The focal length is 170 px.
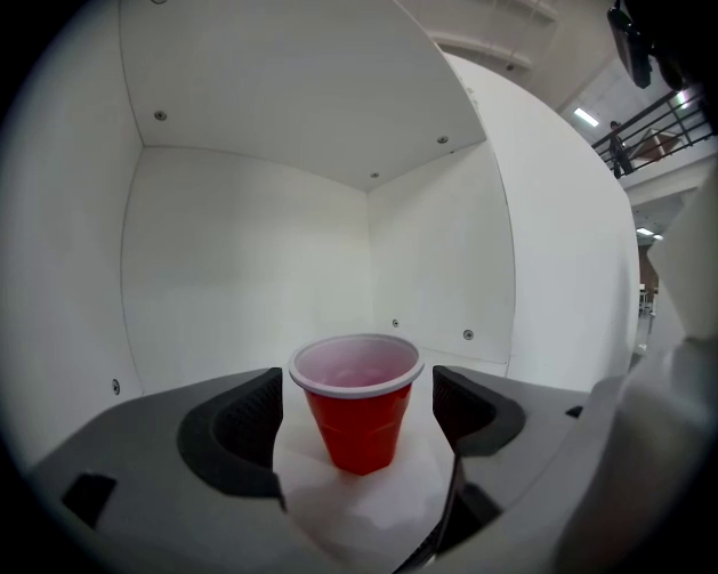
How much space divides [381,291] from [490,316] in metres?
0.19

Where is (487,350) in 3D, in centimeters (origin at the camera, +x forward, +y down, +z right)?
(19.3, 8.6, 17.3)

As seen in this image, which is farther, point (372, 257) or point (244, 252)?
point (372, 257)

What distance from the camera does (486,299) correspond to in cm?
19.5

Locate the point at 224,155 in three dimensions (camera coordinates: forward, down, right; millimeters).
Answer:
(161, -176, -180)

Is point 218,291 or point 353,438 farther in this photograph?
point 218,291

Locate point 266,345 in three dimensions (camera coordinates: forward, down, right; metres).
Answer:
(0.217, 0.082, -0.129)

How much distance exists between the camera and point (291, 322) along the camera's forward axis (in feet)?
0.80

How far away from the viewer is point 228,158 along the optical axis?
16.6 cm

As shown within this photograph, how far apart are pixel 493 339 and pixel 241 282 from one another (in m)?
0.34

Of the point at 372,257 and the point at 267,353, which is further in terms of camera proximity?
the point at 372,257

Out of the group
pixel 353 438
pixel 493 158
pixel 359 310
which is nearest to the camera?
pixel 353 438

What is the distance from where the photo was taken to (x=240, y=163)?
17.8 centimetres

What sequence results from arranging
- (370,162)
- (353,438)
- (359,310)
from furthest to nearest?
(359,310) > (370,162) > (353,438)

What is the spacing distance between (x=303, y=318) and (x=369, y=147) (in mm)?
269

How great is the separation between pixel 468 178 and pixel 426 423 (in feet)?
0.95

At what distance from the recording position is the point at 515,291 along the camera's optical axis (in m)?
0.17

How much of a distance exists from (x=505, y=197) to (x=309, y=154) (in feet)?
0.89

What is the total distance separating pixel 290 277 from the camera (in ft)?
0.79

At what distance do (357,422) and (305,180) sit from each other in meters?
0.31

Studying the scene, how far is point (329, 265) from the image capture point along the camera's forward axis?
28.4 cm

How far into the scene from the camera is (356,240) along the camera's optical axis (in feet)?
1.06

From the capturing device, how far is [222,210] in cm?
17.3
